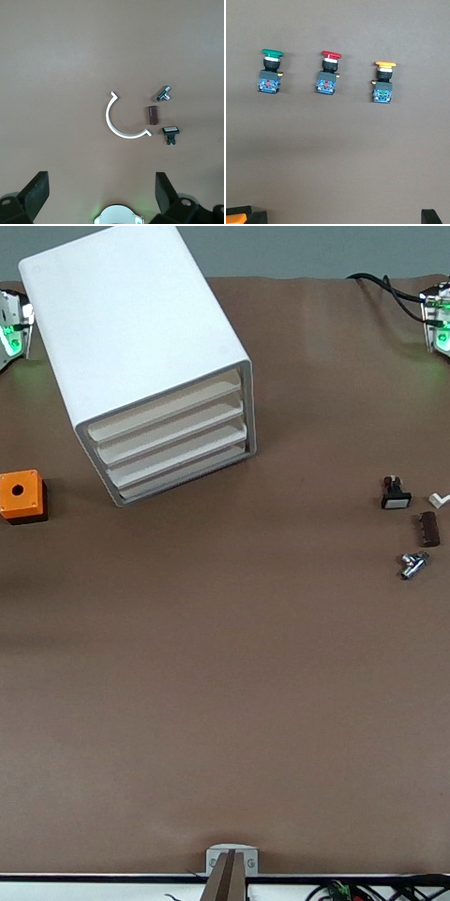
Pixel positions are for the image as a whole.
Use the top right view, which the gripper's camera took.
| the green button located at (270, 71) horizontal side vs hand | left |
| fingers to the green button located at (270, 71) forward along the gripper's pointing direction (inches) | 13 |
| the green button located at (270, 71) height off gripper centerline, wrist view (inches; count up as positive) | +4 |
